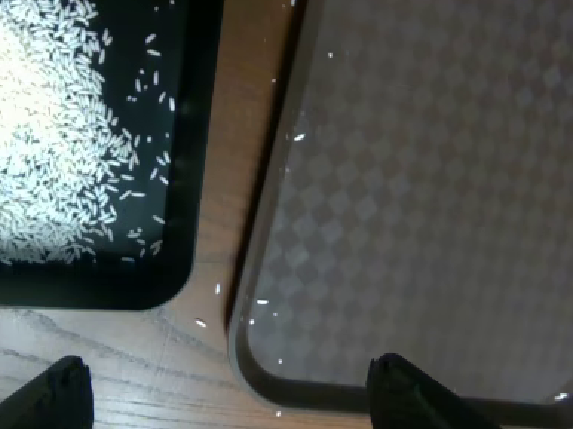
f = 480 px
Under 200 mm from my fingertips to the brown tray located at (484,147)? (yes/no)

no

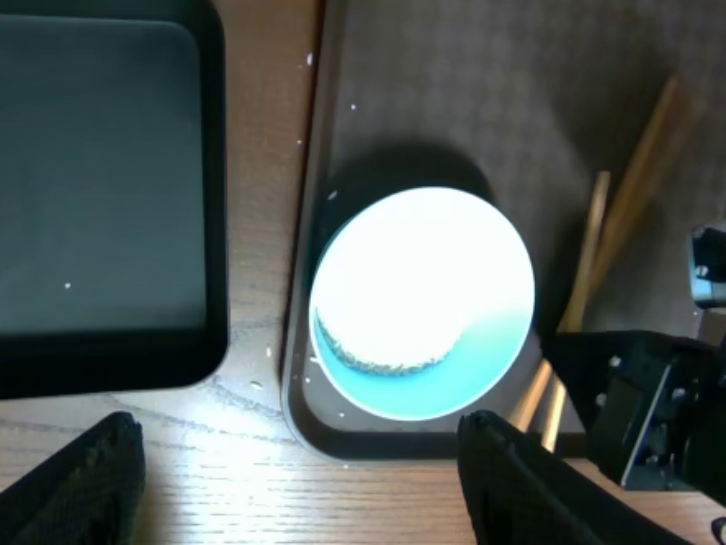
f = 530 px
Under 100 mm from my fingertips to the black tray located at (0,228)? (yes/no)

no

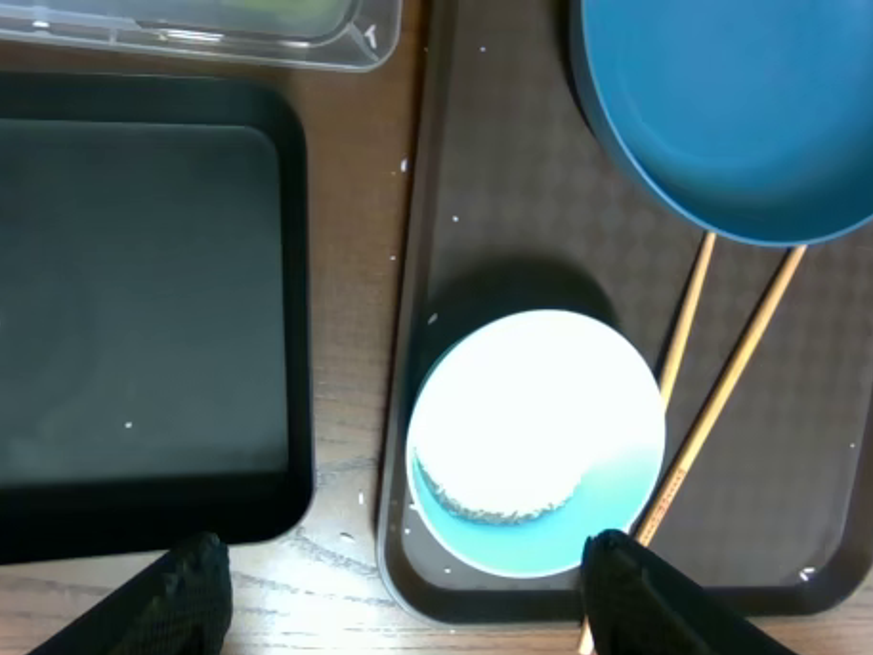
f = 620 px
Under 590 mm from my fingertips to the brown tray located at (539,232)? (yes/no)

yes

